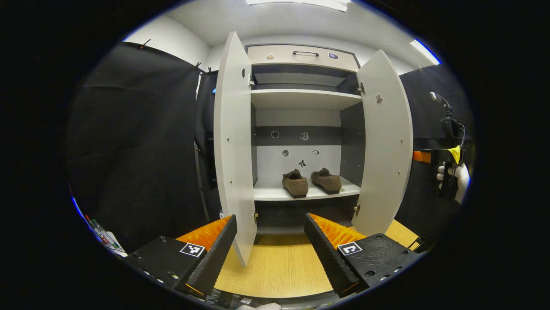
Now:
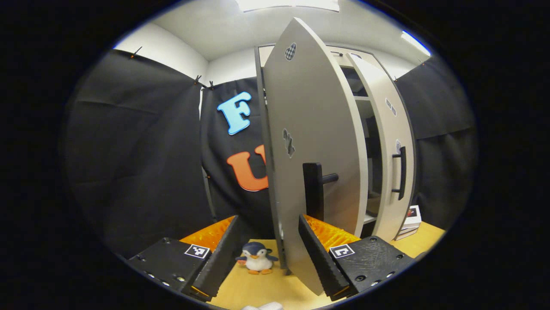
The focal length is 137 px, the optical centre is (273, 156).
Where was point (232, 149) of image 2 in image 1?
hidden
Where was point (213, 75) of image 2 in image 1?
[212, 61]
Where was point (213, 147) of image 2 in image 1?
[206, 125]
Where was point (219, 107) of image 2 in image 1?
[214, 90]
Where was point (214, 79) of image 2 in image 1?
[213, 64]
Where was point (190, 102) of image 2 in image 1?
[189, 86]
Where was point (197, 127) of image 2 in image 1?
[193, 107]
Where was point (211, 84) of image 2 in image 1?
[209, 70]
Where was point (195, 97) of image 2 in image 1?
[194, 81]
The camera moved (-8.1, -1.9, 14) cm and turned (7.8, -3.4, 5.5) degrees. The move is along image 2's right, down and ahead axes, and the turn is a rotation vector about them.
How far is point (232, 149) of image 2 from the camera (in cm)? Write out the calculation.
In image 1: hidden, so can't triangulate
Estimated depth ≈ 94.9 cm
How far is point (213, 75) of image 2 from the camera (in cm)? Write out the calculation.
In image 1: (212, 61)
Lens distortion: too large to triangulate
Estimated depth ≈ 136.6 cm
